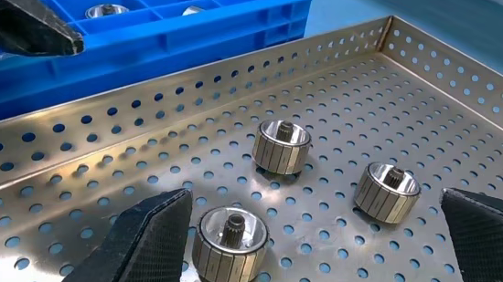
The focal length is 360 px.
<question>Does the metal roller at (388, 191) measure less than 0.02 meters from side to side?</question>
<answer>No</answer>
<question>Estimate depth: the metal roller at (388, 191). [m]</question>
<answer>0.205 meters</answer>
